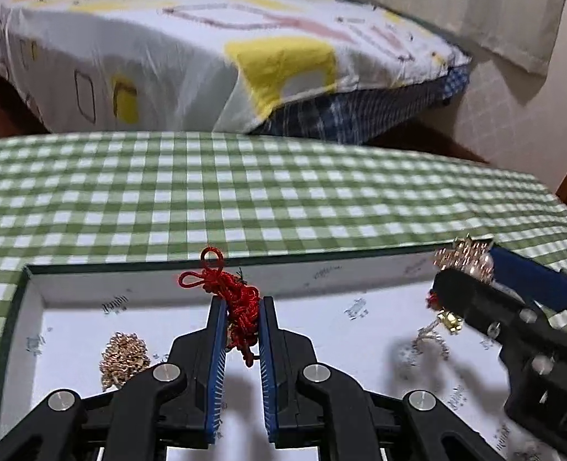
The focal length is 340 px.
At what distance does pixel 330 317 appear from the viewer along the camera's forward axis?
20.6 cm

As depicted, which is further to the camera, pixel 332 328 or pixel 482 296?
pixel 332 328

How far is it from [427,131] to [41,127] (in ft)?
6.13

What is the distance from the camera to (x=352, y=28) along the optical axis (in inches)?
30.59

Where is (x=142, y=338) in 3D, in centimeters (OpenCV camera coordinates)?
(-7.7, 6.0, 17.0)

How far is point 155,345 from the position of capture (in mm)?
169

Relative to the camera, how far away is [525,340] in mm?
86

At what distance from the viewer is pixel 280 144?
384 mm

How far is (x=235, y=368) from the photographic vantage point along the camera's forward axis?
0.561ft

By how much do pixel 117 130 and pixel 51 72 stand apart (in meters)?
0.39

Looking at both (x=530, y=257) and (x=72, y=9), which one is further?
(x=72, y=9)

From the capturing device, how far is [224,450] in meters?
0.14

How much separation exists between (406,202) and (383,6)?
1537 mm

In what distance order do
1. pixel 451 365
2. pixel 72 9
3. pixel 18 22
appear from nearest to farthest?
pixel 451 365, pixel 72 9, pixel 18 22

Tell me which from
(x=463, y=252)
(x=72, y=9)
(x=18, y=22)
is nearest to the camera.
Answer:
(x=463, y=252)

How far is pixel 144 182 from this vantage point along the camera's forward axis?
295mm

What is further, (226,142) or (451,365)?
(226,142)

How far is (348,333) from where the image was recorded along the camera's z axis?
0.20m

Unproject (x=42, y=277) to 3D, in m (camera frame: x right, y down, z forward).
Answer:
(-0.132, 0.027, 0.152)

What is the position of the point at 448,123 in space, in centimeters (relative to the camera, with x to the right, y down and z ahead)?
(85.4, -53.4, 153.6)

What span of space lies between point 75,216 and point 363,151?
0.33 meters

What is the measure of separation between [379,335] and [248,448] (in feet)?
0.35

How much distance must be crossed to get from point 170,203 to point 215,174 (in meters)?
0.06
